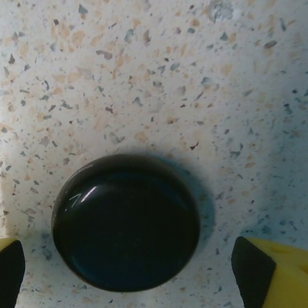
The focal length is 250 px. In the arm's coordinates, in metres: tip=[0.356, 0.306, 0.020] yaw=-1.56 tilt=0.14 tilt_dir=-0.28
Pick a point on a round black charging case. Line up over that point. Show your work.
Round black charging case: pixel (126, 221)
Spot straight below the gripper: (127, 249)
Offset right in the picture: about 0.000 m
Offset up in the picture: about 0.018 m
Picture right, in the arm's axes = (cos(yaw), sin(yaw)) = (cos(-1.56), sin(-1.56)) = (0.011, -1.000)
Picture up, in the arm's axes = (-sin(yaw), cos(yaw)) = (1.000, 0.011)
Move = offset right * picture right + offset up * picture up = 0.000 * (0.011, -1.000) + 0.018 * (1.000, 0.011) = (0.018, 0.000) m
New position = tip + move = (0.356, 0.306) + (0.018, 0.000) = (0.374, 0.306) m
Length of the move = sqrt(0.018^2 + 0.000^2) = 0.018 m
Lined up already (within 0.02 m)? 0.018 < 0.02, so yes
